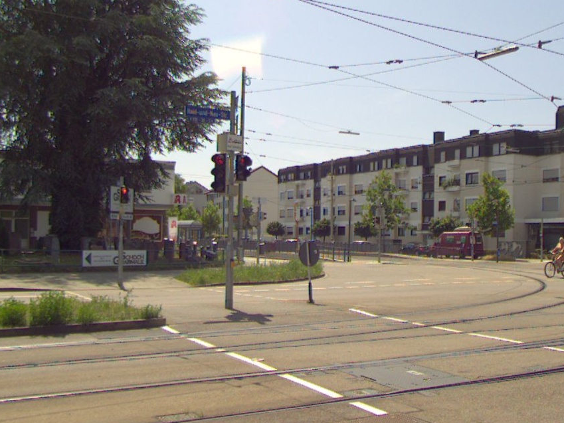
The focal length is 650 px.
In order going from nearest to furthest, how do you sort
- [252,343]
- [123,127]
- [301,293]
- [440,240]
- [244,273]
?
[252,343]
[301,293]
[244,273]
[123,127]
[440,240]

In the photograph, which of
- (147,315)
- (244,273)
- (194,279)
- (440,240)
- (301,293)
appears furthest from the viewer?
(440,240)

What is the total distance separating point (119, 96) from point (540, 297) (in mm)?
20323

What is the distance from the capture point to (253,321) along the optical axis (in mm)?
11630

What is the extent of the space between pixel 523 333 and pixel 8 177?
27.0 m

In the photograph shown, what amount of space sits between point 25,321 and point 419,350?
236 inches

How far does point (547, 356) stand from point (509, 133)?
62.1 metres

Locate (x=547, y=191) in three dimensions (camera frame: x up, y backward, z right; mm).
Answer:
(1956, -66465, 27194)

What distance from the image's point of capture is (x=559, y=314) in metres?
13.3

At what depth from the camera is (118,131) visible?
3117cm

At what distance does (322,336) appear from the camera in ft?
33.4

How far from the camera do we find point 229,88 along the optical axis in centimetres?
3500

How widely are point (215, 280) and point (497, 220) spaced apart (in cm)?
4017

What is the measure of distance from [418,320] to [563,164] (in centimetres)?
5851

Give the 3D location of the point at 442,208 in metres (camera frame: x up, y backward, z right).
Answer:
(0.27, -74.33, 18.25)

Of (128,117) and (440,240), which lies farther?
(440,240)

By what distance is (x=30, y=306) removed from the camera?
33.9ft

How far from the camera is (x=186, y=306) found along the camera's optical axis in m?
13.3

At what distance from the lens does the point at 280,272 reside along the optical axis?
26585mm

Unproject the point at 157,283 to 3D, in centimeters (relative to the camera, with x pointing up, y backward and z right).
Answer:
(-228, -2162, -409)

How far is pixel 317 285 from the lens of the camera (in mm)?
21043

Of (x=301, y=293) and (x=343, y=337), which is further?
(x=301, y=293)

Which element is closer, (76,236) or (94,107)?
(94,107)
